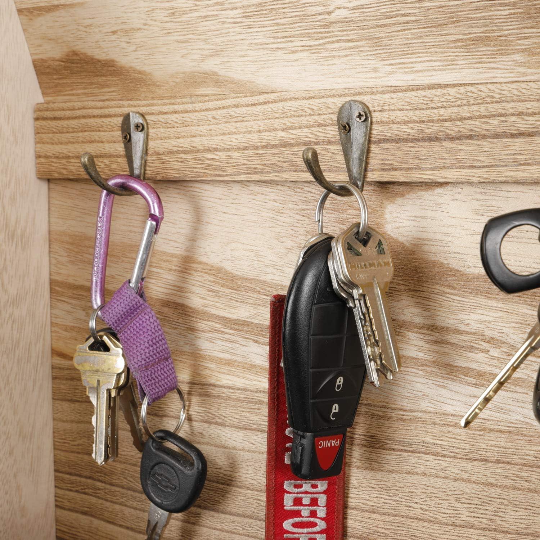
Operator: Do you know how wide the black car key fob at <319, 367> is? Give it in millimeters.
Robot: 31 millimeters.
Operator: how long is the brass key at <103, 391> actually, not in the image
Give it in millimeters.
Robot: 55 millimeters.
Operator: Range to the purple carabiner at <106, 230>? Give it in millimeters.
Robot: 405 millimeters.
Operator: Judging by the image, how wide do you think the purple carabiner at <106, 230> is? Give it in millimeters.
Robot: 26 millimeters.
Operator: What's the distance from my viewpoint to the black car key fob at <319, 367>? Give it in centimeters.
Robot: 35 centimeters.
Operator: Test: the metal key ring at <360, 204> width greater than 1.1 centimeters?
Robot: Yes.
